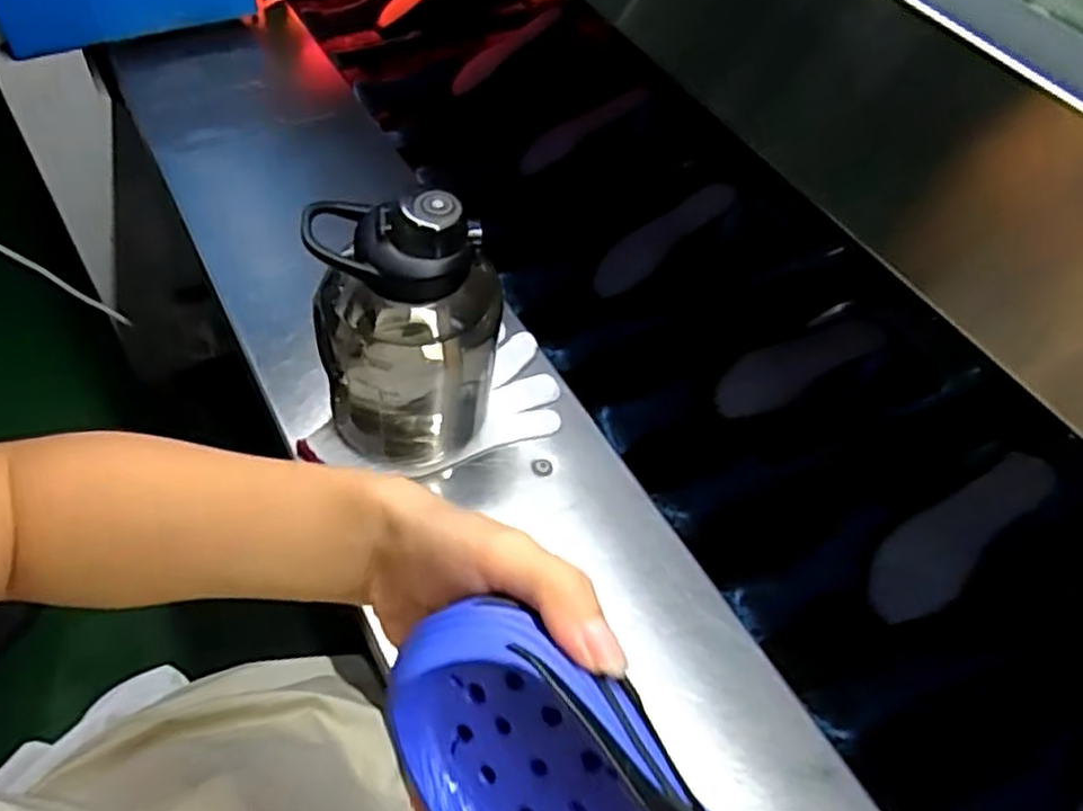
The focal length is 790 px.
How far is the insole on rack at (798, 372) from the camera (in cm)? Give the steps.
Edge pixels: (714, 401), (883, 335)
Physical size ≈ 16.8 cm
Apparent size = √((883 − 714)² + (401 − 335)²) = 181 px
Depth = focal length × physical size ÷ apparent size = 790 × 16.8 ÷ 181 = 73.3 cm
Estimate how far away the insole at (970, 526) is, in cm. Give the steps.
Edge pixels: (1028, 455), (880, 618)
Physical size ≈ 17.8 cm
Apparent size = √((1028 − 880)² + (618 − 455)²) = 220 px
Depth = focal length × physical size ÷ apparent size = 790 × 17.8 ÷ 220 = 63.9 cm
